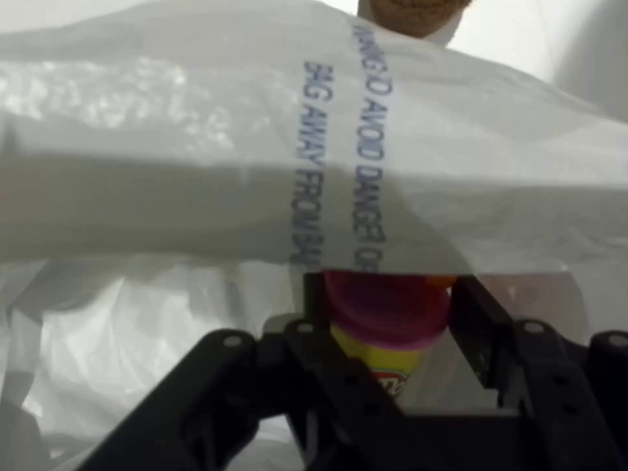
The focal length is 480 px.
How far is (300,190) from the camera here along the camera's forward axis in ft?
0.35

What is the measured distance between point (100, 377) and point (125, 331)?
2.6 centimetres

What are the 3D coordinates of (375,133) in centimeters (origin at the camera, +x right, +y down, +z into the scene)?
(1.4, -2.3, 10.7)

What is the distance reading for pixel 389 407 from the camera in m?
0.09

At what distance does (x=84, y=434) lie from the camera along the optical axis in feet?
0.73

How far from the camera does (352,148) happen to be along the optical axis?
0.11 meters

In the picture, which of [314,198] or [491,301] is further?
[491,301]

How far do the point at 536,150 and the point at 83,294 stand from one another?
18.6 cm

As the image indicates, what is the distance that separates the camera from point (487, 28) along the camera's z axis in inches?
7.25

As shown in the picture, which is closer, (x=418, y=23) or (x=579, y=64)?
(x=418, y=23)

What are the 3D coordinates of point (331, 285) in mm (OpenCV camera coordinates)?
(6, 16, 153)

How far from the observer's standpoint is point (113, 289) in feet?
0.69

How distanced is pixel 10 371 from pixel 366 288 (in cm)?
17.2

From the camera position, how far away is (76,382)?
0.715ft

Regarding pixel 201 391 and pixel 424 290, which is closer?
pixel 201 391

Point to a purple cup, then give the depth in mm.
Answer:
(386,356), 150 mm

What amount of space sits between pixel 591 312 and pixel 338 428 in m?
0.17

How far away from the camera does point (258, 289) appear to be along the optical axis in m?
0.20
